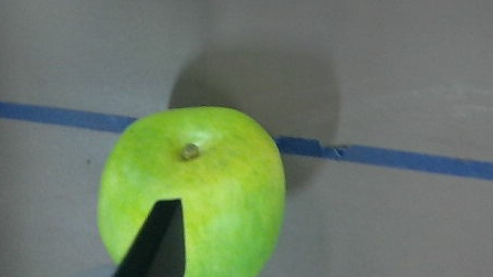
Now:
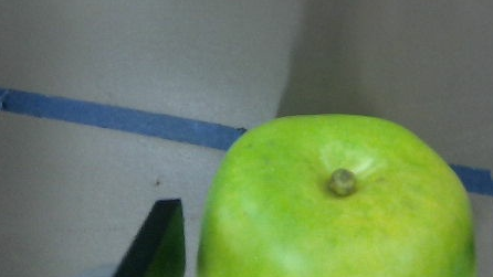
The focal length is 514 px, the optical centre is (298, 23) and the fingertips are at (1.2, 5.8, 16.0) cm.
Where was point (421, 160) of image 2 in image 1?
[243, 135]
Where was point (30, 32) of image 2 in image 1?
out of view
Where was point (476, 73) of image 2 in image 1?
[302, 73]
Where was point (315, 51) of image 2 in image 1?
[190, 63]
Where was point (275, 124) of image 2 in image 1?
[153, 115]
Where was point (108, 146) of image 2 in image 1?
[51, 136]
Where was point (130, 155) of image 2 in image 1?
[67, 142]
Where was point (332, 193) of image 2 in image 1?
[181, 158]
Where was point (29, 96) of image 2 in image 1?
out of view
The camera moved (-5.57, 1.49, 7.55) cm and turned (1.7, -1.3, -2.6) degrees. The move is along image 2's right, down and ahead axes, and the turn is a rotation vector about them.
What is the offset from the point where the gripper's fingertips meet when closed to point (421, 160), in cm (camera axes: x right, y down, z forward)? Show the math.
Same point in image 1: (243, 135)
Lens distortion: small
Without the rotation = (243, 135) rotated by (-1.7, 1.3, 2.6) degrees = (249, 148)
Shift in x = 249 - 421 = -172 px
Pixels from centre = 249 - 298 = -49 px
Depth = (focal length · move right - pixels from centre · move ahead) / shift = (514 · (-5.57) - (-49) · 7.55) / (-172) = (-2862.98 - (-369.95)) / (-172) = -2493.03 / (-172) = 14.5 cm
Right of the camera = (x - centre x) · depth / focal length = (421 - 298) · 14.5 / 514 = 3.5 cm
Down from the camera = (y - centre y) · depth / focal length = (160 - 23) · 14.5 / 514 = 3.9 cm
From the fingertips = (right, down, depth) - fingertips = (3.5, 3.9, 14.5) - (1.2, 5.8, 16.0) = (2.3, -1.9, -1.5) cm
Between the fingers? no
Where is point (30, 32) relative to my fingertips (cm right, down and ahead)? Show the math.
Same point in image 1: out of view, so can't triangulate
Depth ≈ 20.0 cm
Right of the camera = (x - centre x) · depth / focal length = (30 - 298) · 20.0 / 514 = -10.4 cm
Down from the camera = (y - centre y) · depth / focal length = (32 - 23) · 20.0 / 514 = 0.4 cm
From the fingertips = (right, down, depth) - fingertips = (-10.4, 0.4, 20.0) - (1.2, 5.8, 16.0) = (-11.6, -5.4, 4.0) cm
Between the fingers? no
